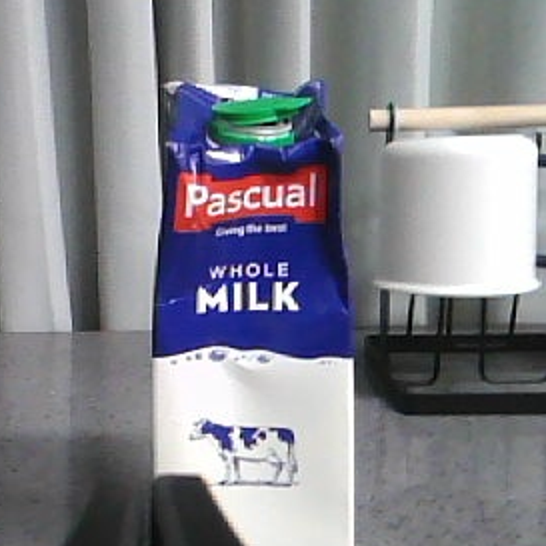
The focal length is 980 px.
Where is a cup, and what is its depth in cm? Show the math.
Location: (459, 195)
Edge pixels: (489, 137), (489, 295)
Apparent size = 295 − 137 = 158 px
Physical size ≈ 8.7 cm
Distance from the camera = focal length × physical size / apparent size = 980 × 8.7 / 158 = 54.0 cm
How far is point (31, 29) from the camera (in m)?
0.75
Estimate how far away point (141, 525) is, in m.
0.11
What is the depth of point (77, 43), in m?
0.78
